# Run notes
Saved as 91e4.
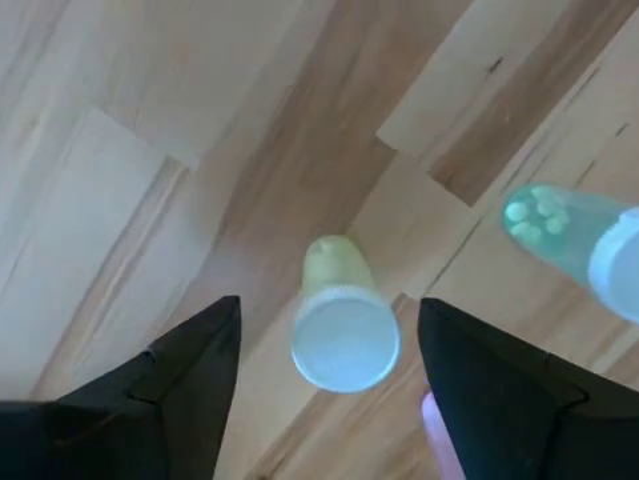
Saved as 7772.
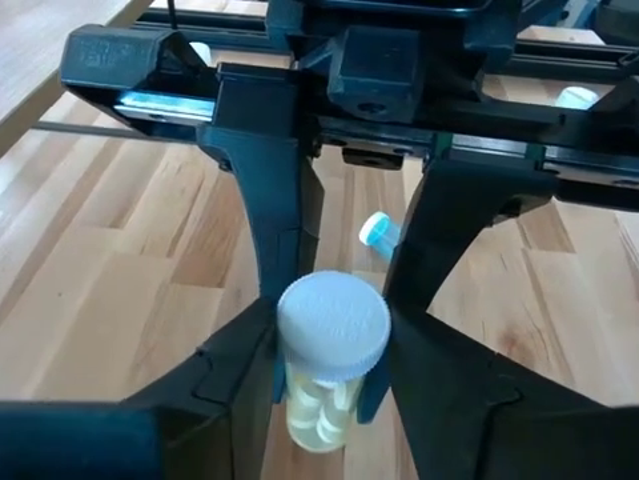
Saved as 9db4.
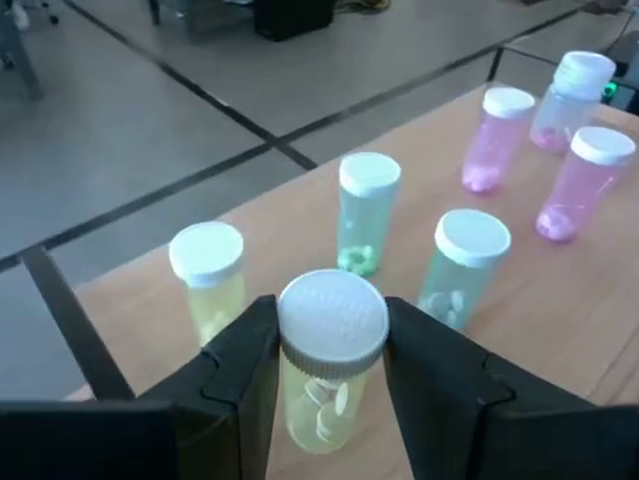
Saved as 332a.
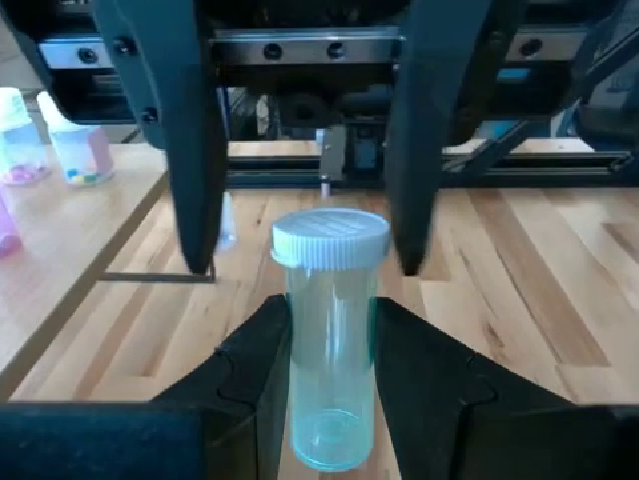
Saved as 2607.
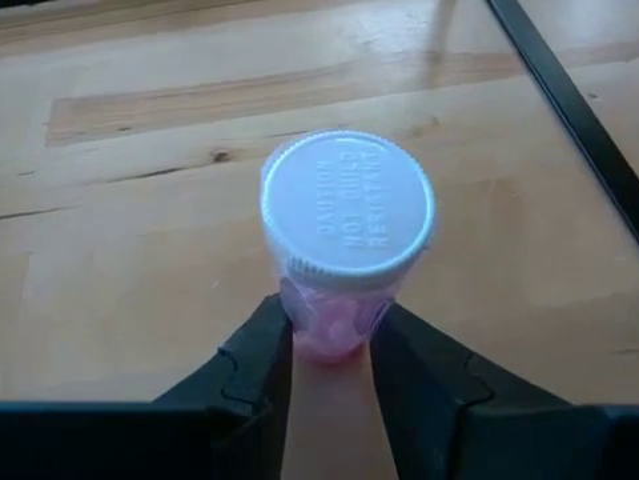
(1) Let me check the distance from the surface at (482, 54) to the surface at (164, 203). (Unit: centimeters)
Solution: 14
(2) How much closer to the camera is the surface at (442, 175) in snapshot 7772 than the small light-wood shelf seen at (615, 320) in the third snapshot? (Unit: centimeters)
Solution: 9
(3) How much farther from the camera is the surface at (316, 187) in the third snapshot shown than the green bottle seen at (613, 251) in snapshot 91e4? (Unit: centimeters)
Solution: 18
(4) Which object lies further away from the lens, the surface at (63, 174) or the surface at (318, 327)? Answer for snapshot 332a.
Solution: surface at (63, 174)
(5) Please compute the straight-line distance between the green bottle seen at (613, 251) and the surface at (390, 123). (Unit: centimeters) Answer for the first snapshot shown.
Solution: 8
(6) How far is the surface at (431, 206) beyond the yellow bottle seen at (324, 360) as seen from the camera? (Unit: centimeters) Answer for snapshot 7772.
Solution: 4
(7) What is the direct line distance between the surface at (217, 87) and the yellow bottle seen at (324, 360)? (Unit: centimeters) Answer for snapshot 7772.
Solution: 9
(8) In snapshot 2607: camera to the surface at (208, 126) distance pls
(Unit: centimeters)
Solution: 16
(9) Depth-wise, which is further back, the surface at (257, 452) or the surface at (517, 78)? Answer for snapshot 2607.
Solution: surface at (517, 78)
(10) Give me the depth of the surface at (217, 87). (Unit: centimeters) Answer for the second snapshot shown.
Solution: 13
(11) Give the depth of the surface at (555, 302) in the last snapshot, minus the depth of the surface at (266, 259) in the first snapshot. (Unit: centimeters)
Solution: -4
